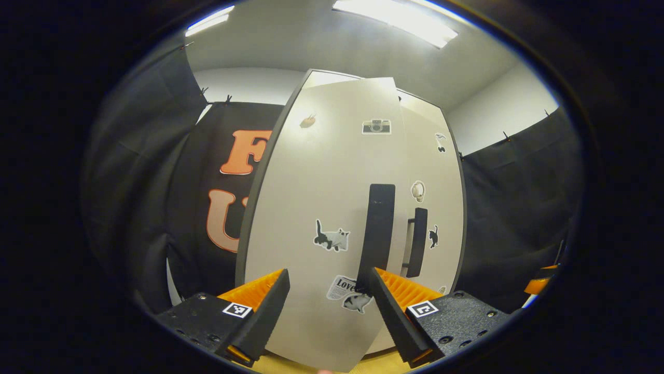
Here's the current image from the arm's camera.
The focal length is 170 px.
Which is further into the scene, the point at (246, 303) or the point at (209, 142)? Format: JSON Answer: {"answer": "point at (209, 142)"}
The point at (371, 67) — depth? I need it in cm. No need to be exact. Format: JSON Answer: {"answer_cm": 121}
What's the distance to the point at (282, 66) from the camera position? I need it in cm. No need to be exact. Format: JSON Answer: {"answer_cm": 119}
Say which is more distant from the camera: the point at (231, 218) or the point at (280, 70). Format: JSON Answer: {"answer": "point at (280, 70)"}
